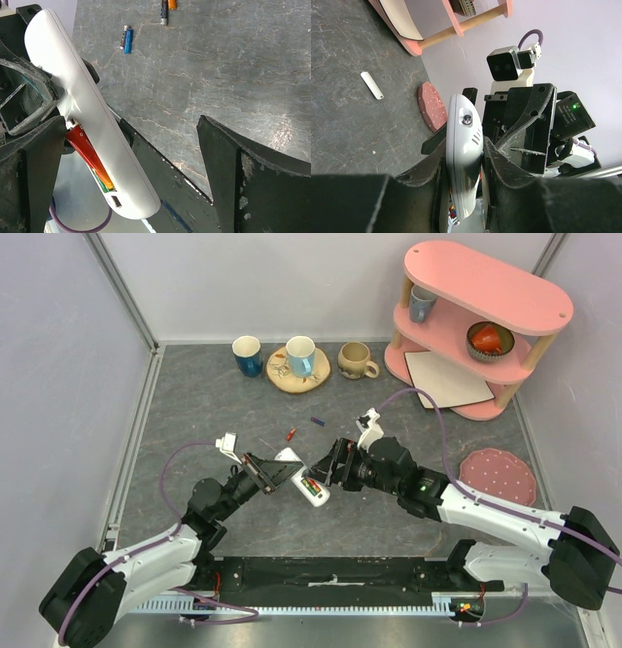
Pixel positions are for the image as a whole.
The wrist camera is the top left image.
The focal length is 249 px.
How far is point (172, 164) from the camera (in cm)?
36.0
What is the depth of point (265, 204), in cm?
7.5
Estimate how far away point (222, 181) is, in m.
0.109
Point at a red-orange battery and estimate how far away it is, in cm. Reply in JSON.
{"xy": [83, 149], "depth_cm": 14.8}
